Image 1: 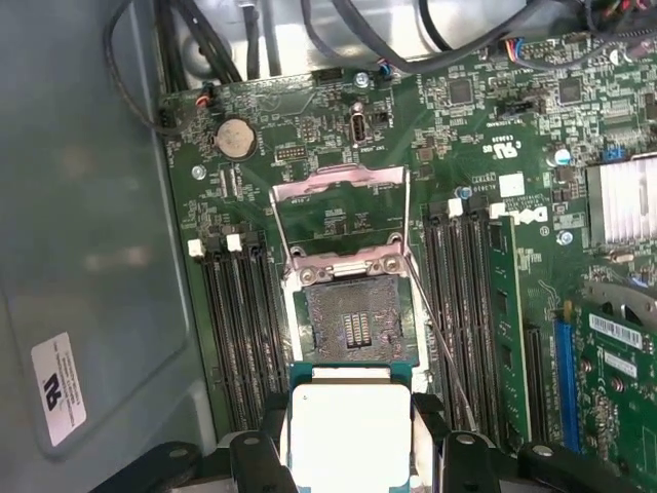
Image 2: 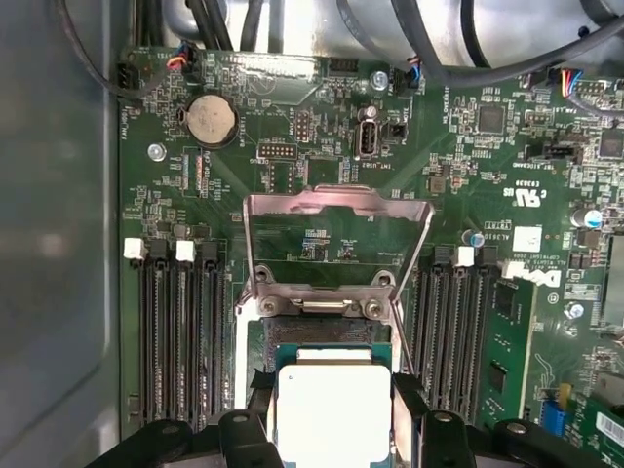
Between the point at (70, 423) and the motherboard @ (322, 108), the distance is 16 centimeters.
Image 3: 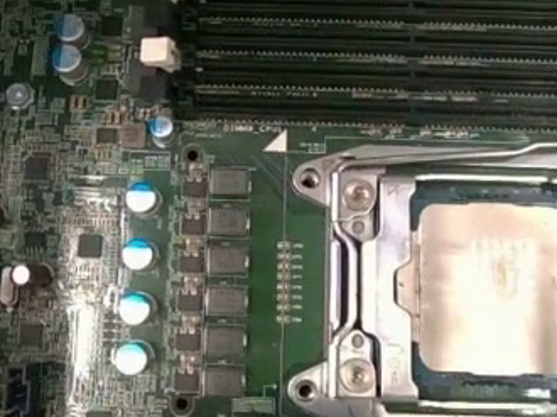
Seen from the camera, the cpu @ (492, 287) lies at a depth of 18 centimeters.
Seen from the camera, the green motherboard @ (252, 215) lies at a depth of 18 centimeters.
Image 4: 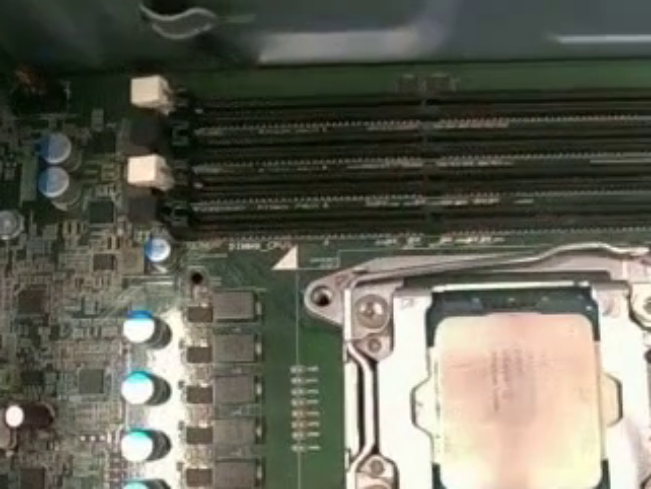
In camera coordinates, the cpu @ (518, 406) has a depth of 19 centimeters.
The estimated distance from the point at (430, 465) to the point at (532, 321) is 4 centimeters.
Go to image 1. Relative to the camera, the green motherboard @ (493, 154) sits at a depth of 22 centimeters.
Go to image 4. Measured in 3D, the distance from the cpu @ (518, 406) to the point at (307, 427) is 5 centimeters.
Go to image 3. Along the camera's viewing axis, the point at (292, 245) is 18 centimeters out.
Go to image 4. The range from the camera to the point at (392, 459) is 19 centimeters.
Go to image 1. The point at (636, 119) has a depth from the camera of 22 centimeters.
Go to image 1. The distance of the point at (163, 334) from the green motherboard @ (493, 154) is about 20 centimeters.
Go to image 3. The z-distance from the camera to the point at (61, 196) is 18 centimeters.
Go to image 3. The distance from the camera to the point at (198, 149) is 19 centimeters.
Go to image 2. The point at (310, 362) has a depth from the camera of 15 centimeters.
